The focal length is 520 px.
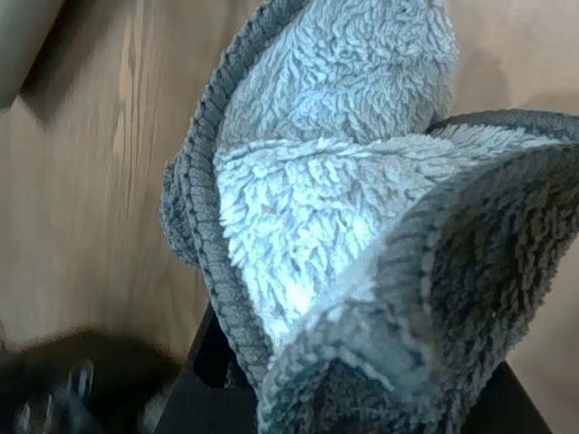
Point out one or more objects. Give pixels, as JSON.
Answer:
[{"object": "cloth", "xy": [349, 220]}]

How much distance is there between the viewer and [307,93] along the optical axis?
0.352ft

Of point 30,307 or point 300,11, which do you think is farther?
point 30,307

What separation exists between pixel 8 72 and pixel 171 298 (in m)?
0.32

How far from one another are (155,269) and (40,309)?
14.43 inches

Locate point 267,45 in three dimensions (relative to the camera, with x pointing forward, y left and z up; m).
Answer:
(0.109, 0.005, 0.035)

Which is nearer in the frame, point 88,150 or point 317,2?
point 317,2

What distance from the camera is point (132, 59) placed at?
0.55 metres

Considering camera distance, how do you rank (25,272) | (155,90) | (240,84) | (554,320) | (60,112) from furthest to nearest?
(25,272) → (60,112) → (155,90) → (554,320) → (240,84)

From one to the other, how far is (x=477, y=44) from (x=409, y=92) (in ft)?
0.76

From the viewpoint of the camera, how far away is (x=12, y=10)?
0.53 m

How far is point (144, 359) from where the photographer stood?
0.60 metres

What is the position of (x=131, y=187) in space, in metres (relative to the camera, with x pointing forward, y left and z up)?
(0.601, 0.183, 0.033)

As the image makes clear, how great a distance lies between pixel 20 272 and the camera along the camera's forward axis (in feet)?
2.89

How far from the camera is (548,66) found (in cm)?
29.4

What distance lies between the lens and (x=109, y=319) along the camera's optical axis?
0.72 meters

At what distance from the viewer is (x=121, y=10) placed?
54.3 cm

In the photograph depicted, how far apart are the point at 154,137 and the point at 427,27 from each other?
0.47 m
